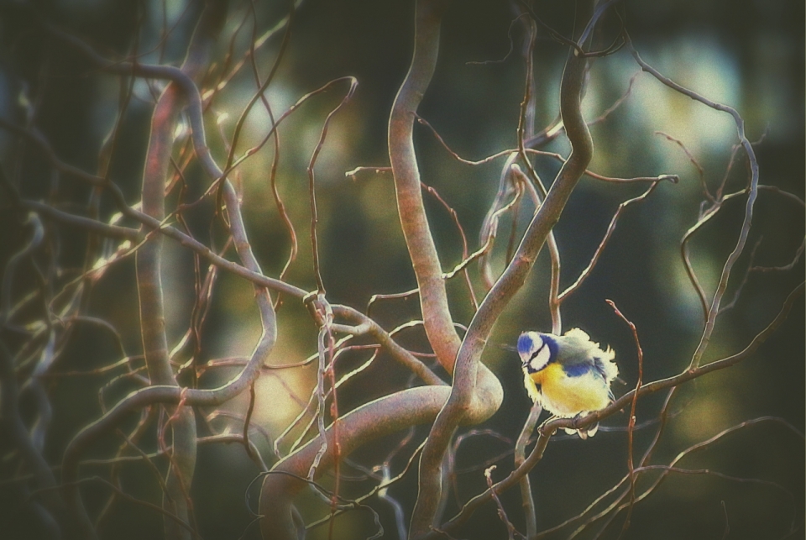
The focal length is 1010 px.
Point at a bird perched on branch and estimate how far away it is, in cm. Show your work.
Location: (567, 374)
Endpoints: (520, 334), (606, 406)
Apparent span = √((606 - 520)² + (406 - 334)²) = 112 px
Physical span ≈ 8.2 cm
Distance from the camera = focal length × physical span / apparent span = 1010 × 8.2 / 112 = 73.9 cm
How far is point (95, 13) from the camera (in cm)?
77.0
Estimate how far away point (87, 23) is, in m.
0.768
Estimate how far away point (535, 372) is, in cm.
74.6
